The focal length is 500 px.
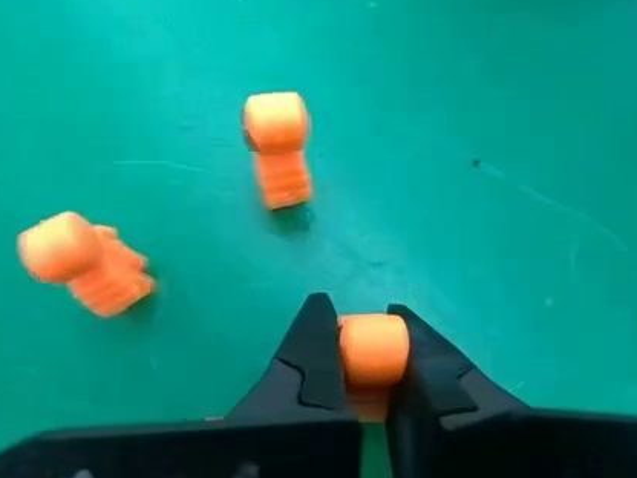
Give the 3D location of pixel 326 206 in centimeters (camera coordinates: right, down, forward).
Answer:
(0.2, -0.8, 12.3)

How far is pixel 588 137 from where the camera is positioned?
127mm

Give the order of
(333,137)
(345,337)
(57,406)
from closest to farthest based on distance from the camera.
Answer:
(345,337) → (57,406) → (333,137)

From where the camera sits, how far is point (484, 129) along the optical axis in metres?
0.129

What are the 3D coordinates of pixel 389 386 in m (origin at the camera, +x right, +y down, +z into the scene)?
(0.012, 0.025, 0.083)

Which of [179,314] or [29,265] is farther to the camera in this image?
[179,314]

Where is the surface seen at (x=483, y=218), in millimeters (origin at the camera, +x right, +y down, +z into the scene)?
(40, -5, 120)

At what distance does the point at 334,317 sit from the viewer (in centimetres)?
9.6

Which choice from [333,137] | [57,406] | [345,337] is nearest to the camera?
[345,337]

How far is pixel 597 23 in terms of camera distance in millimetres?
139

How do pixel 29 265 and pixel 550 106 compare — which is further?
pixel 550 106

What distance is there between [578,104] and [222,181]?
9.4cm

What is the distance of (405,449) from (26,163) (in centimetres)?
11.8

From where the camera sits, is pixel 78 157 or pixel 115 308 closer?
pixel 115 308

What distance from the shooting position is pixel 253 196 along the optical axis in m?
0.125

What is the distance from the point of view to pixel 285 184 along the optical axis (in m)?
0.109

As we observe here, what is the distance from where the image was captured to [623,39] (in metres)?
0.137

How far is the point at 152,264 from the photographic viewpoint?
0.120 metres

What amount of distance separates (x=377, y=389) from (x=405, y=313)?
2.3 centimetres

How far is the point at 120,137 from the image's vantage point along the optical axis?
0.435 feet

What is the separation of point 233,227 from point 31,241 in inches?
1.81

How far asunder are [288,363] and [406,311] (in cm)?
3.6

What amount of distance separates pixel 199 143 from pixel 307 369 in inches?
3.06
